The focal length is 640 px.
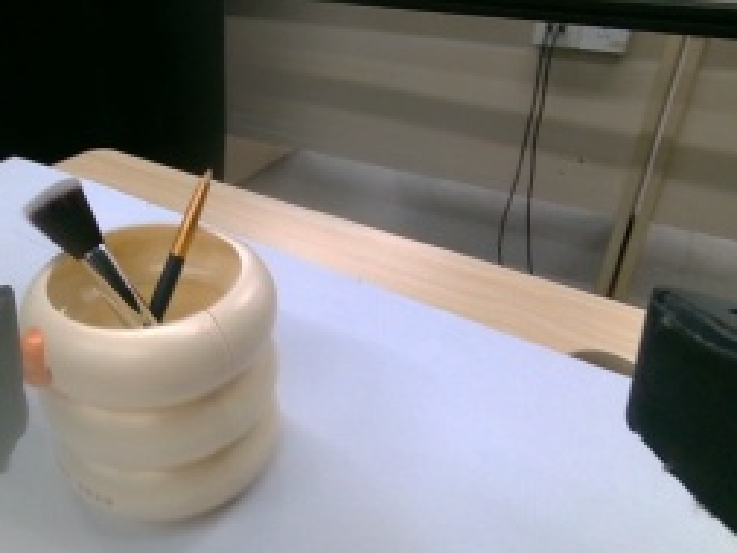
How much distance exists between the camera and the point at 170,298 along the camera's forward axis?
267 millimetres

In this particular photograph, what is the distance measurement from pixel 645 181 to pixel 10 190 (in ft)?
4.161

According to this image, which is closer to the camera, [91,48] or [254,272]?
[254,272]

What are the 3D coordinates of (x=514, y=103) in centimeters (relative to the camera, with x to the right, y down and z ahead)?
(30.9, -37.8, 143.4)

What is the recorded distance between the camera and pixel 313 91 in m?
1.639

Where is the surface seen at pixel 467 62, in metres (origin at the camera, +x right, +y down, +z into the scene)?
(0.212, -0.473, 1.434)

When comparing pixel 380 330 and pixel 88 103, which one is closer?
pixel 380 330

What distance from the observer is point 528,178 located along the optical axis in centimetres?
149.9

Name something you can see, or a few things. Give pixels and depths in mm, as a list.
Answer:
- holder [152,371]: 208 mm
- thin gold-handled brush [179,243]: 263 mm
- black makeup brush [74,234]: 240 mm

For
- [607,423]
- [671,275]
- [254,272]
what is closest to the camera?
[254,272]

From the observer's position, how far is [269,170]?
2.193 metres

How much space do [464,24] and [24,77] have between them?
1.007m

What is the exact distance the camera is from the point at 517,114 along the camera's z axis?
1.440 meters

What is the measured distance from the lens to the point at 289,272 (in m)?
0.427

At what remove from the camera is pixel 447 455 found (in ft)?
0.989

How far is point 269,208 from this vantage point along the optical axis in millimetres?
550

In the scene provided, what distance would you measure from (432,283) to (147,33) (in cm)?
118.3

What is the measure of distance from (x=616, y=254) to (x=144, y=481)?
1439 millimetres
